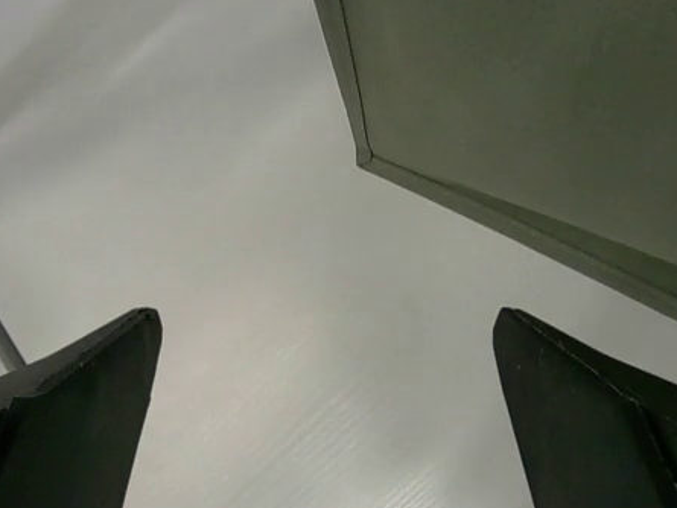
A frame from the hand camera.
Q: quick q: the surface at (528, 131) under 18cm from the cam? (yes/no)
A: No.
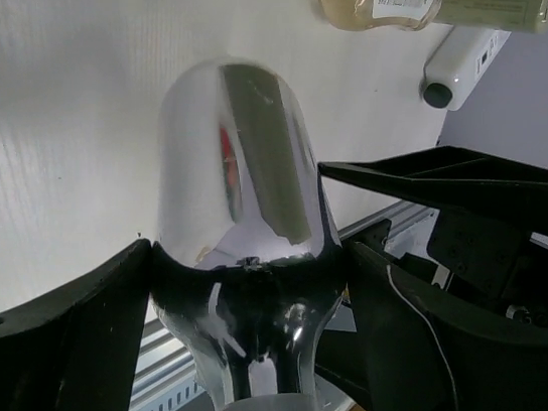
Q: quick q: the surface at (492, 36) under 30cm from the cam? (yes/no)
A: No.
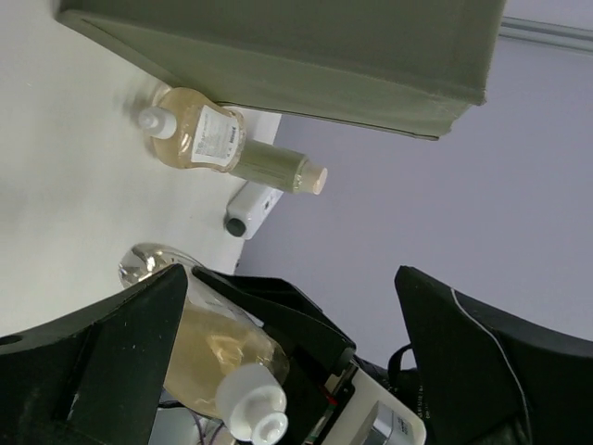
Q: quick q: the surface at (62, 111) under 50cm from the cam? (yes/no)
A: Yes.
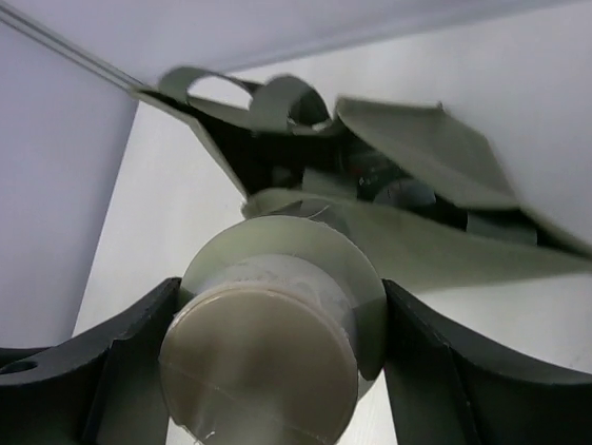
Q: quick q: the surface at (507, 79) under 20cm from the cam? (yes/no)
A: No.
